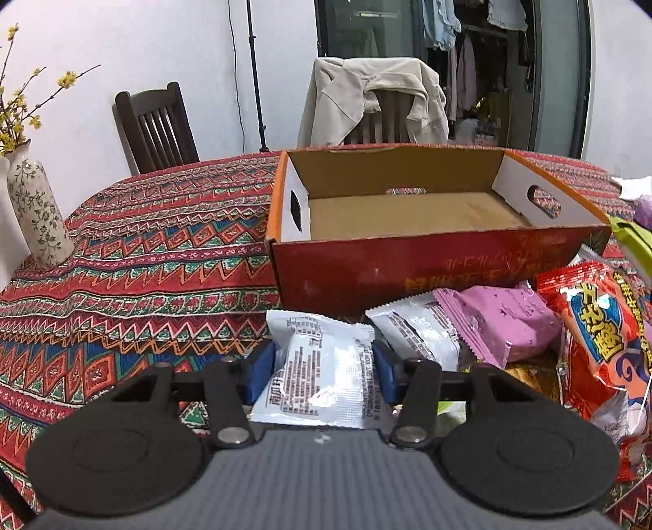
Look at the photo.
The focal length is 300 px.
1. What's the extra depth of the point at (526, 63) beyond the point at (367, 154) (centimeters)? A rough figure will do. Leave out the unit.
195
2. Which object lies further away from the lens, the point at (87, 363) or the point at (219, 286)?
point at (219, 286)
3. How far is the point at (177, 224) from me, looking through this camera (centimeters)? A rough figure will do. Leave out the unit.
38
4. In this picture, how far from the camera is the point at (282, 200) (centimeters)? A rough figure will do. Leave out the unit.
25
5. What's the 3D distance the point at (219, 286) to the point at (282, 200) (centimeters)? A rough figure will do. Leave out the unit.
10
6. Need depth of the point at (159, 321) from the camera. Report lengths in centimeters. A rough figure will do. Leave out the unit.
23
